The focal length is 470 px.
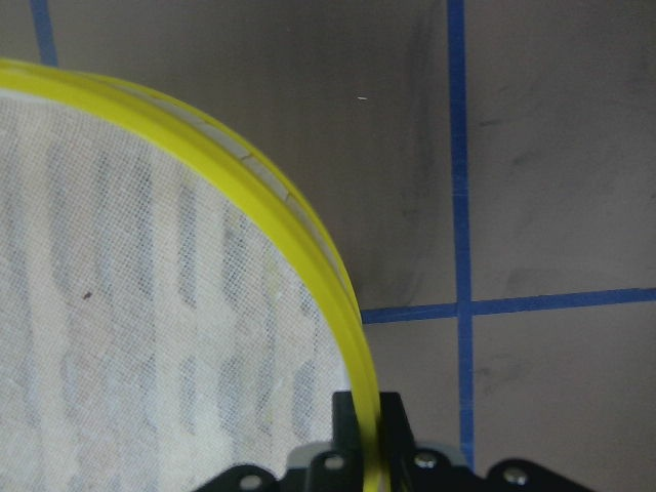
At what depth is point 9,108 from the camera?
0.448 feet

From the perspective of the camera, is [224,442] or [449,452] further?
[224,442]

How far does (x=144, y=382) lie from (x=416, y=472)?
11.2 cm

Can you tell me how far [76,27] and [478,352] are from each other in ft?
1.064

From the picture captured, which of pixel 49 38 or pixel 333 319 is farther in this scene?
pixel 49 38

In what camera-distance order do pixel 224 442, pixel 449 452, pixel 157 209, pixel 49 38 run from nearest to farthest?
1. pixel 449 452
2. pixel 157 209
3. pixel 224 442
4. pixel 49 38

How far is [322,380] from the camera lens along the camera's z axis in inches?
6.51

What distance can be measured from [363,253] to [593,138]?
0.160 m

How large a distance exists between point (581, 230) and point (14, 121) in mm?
306

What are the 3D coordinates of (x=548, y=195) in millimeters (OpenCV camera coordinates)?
(137, -30, 301)

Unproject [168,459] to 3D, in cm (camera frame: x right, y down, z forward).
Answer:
(-6.3, 8.3, 18.1)

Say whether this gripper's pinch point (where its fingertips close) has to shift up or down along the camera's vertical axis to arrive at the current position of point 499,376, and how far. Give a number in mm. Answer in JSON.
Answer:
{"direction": "down", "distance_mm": 33}

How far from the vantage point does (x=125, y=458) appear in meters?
0.182

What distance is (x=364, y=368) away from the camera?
130 millimetres

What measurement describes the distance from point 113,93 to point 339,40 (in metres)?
0.195

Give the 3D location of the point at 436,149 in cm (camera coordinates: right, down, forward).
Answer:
(6.3, -5.8, 29.4)

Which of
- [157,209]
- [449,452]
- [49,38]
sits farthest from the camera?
[49,38]

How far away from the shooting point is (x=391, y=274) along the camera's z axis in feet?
1.022

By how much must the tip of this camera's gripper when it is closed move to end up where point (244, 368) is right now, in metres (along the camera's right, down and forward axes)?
(-0.043, -0.015, 0.010)

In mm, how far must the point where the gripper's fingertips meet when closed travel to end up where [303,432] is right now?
26

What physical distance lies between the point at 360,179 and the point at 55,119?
18.6cm

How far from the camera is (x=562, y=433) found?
13.34 inches

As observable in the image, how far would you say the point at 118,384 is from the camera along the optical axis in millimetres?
176

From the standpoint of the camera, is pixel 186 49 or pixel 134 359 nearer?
pixel 134 359

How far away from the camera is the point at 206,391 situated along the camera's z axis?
17.4 centimetres

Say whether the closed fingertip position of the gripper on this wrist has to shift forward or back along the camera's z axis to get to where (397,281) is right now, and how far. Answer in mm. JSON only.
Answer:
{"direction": "forward", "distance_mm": 153}

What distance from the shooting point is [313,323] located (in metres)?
0.161
